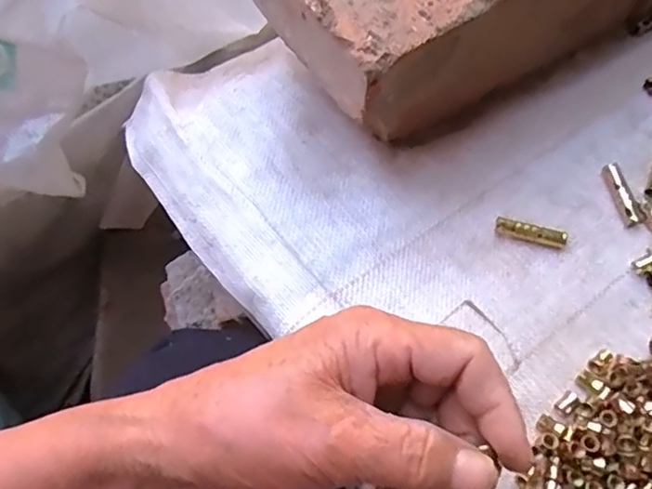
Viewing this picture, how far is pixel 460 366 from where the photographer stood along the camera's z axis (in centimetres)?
20.0

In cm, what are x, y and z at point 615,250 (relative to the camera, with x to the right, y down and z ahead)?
(16.7, 0.3, 33.0)

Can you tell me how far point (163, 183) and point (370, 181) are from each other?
12.8 centimetres

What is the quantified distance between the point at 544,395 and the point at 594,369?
0.030 m

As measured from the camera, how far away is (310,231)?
0.323 meters

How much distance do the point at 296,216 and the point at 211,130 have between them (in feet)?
0.258

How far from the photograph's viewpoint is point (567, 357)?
11.93 inches

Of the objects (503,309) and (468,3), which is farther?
(503,309)

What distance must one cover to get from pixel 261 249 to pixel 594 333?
0.187 meters

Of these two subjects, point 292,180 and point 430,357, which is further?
point 292,180

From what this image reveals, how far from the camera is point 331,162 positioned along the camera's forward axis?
1.138 feet

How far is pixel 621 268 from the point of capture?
0.326 m

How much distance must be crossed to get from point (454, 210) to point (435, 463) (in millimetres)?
177

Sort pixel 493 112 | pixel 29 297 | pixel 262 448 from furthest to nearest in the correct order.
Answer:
pixel 29 297, pixel 493 112, pixel 262 448

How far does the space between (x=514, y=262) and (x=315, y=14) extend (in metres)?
0.173

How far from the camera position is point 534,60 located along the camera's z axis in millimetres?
369

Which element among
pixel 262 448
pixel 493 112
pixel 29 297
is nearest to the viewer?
pixel 262 448

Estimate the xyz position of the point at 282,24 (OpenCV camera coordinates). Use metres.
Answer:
(-0.023, -0.117, 0.304)

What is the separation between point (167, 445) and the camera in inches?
7.72

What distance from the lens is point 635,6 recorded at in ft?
1.268

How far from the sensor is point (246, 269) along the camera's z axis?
31.6 cm

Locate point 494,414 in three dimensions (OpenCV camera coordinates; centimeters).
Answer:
(5.8, 5.8, 19.7)

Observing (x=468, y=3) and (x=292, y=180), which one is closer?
(x=468, y=3)
